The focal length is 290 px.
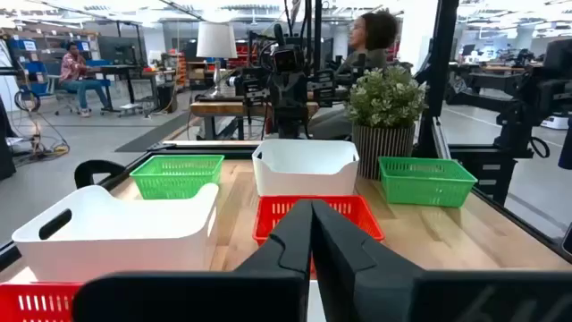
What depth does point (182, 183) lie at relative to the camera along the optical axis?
1.789 ft

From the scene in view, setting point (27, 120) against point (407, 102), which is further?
point (27, 120)

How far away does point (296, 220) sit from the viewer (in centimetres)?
8.4

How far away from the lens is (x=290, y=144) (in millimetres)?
655

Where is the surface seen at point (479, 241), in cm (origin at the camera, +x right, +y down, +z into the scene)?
(28.4, 11.5, 42.5)

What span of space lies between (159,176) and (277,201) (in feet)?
0.818

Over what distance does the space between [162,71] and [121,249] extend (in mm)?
4883

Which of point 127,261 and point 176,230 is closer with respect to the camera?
point 127,261

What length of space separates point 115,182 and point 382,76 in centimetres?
60.5

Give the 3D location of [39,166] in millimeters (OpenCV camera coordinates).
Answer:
(-2626, 39, 3028)

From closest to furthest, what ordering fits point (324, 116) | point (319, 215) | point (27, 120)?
point (319, 215)
point (324, 116)
point (27, 120)

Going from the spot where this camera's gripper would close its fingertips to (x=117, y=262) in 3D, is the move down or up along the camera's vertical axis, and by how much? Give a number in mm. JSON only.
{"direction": "down", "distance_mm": 86}

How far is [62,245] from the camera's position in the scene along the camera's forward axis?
0.965 ft

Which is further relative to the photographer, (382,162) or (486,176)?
(486,176)

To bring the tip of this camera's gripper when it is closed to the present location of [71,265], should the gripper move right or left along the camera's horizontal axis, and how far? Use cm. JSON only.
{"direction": "left", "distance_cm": 24.0}

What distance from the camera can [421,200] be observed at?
1.726 feet

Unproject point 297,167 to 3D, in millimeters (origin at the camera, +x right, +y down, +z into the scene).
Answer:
(21, 10, 663)

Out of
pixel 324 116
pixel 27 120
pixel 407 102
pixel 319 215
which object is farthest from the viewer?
pixel 27 120

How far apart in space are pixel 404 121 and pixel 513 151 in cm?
40.8

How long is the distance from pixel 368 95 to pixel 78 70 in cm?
512.0

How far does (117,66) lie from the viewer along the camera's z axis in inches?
176.76

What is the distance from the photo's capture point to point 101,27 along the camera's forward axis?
174.62 inches

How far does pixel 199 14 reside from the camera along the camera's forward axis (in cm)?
448.4

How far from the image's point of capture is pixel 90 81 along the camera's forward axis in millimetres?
4444

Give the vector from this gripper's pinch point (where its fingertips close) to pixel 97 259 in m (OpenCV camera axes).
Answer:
(-0.210, 0.083, 0.192)

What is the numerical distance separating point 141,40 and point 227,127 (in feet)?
11.479

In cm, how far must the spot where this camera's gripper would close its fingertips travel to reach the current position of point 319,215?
2.0
